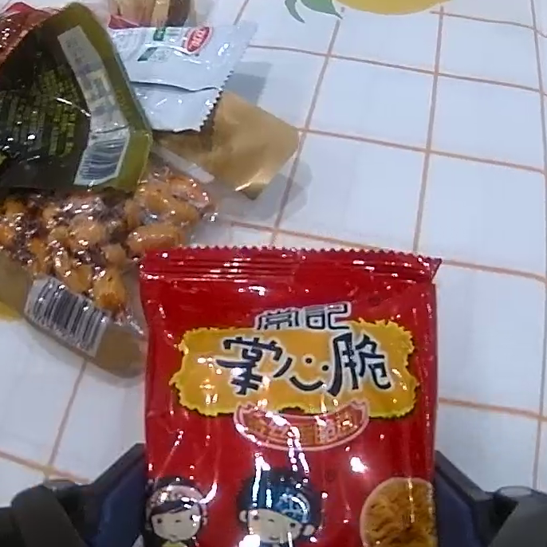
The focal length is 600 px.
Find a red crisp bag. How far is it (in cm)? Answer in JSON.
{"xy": [291, 366], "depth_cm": 13.4}
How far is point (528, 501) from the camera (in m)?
0.092
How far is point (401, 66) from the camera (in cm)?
24.2
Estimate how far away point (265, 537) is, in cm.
12.0
